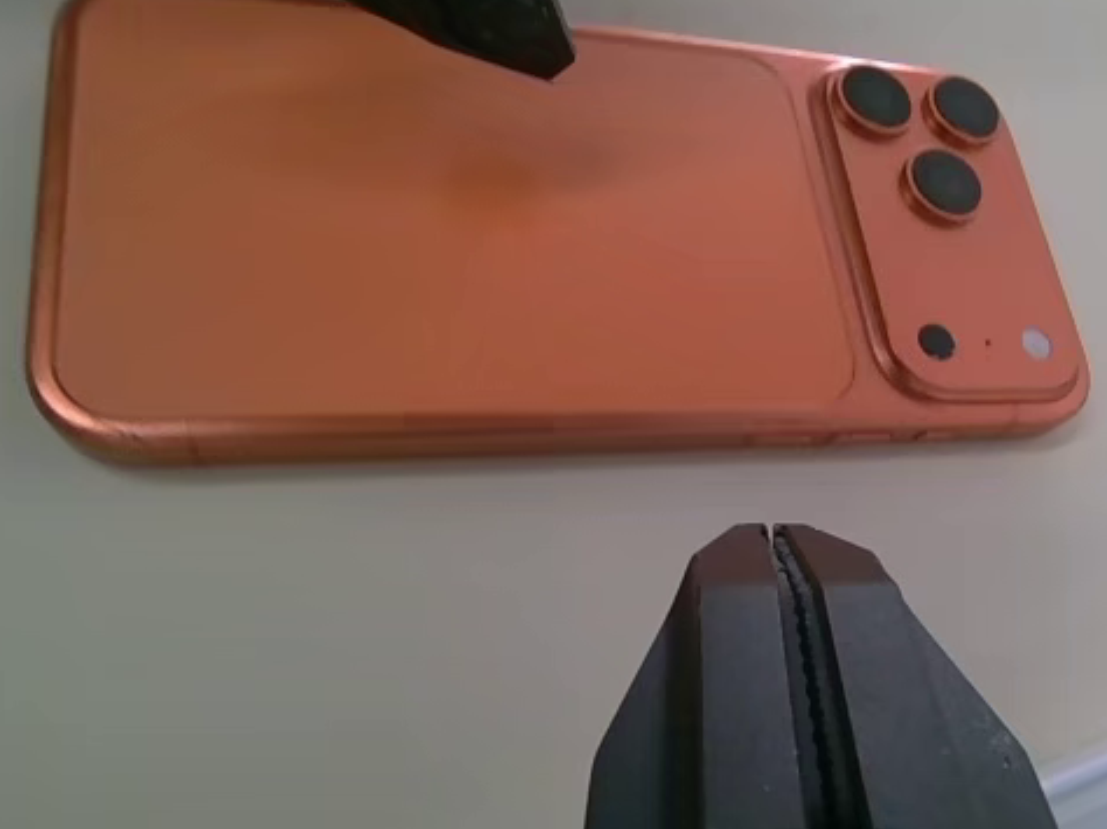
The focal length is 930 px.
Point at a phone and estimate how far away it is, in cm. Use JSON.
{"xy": [451, 230], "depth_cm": 14.0}
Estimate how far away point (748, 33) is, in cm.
19.3
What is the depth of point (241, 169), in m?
0.134
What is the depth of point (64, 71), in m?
0.131
